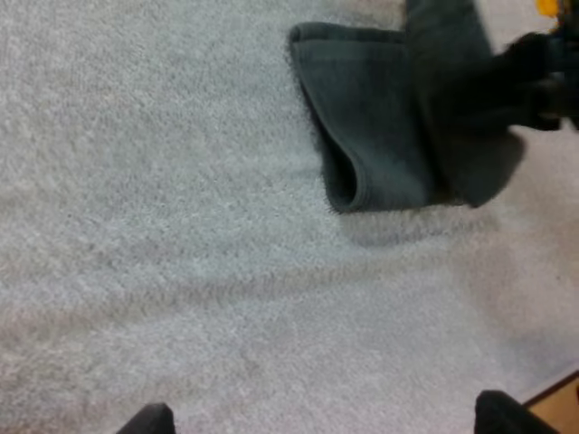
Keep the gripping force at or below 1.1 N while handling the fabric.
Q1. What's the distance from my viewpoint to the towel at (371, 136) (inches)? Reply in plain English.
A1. The camera is 15.3 in from the towel at (371, 136).

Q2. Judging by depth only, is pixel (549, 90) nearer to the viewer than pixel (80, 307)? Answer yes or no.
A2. No

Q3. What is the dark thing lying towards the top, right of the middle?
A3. A folded dark grey cloth

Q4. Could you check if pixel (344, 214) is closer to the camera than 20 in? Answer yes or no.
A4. Yes

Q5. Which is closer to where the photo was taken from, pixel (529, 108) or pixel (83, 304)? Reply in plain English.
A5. Pixel (83, 304) is the nearer one.

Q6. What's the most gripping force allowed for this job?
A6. 1.1 N

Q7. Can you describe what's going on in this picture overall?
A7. A dark grey piece of folded cloth lies on a pale grey, fuzzy, slightly rippled surface. A blurry black object reaches in from the right over the cloth, and dark tips show along the bottom edge. There is a bit of yellow-orange in the top right corner and a brown patch in the bottom right corner.

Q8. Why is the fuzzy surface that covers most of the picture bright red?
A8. It isn't red; the fuzzy surface is pale grey.

